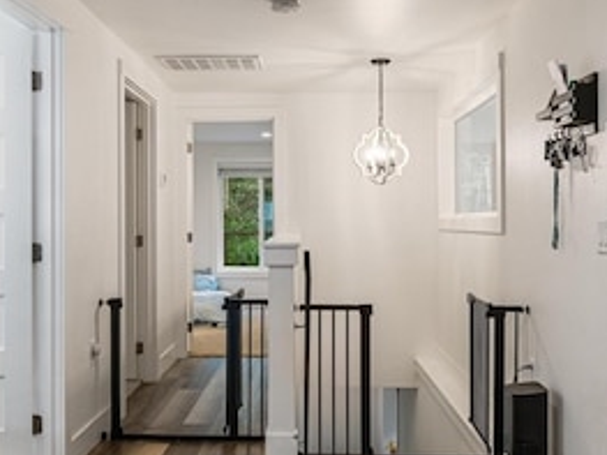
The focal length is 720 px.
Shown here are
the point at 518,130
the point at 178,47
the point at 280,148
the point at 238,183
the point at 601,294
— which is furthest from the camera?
the point at 238,183

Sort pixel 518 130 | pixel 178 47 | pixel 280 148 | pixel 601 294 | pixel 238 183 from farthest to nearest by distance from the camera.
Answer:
pixel 238 183 > pixel 280 148 > pixel 178 47 > pixel 518 130 > pixel 601 294

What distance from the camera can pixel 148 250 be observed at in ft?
18.2

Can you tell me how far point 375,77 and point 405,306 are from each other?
6.91 feet

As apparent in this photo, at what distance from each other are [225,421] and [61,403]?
4.48 ft

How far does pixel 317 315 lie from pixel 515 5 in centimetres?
366

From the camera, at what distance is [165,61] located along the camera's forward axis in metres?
5.21

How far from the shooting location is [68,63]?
11.6 feet

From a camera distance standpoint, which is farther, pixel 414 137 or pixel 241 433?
pixel 414 137

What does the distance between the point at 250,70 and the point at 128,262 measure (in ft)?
5.68

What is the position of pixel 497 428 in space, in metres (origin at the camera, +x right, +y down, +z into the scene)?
(1.01, 1.05, 3.80)

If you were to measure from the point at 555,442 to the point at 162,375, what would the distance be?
3.35 meters

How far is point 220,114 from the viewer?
6.54m

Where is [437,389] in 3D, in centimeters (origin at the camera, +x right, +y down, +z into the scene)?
(107, 129, 582)

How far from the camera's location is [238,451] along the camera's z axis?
13.0 feet

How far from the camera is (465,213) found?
18.2ft

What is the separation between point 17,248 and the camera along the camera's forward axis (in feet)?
11.3

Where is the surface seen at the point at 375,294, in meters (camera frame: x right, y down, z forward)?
(0.66, 0.61, 6.68)

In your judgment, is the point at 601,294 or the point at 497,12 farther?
the point at 497,12

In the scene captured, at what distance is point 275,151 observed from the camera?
21.5 ft

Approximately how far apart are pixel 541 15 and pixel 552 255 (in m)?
1.17

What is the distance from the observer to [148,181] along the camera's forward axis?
5564 millimetres

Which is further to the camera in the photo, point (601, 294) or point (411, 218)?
point (411, 218)
